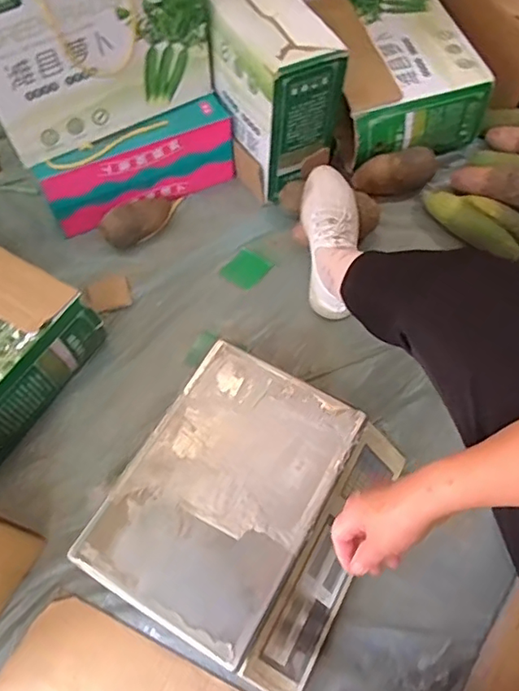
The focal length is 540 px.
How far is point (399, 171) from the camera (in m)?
0.95
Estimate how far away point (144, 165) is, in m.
0.90
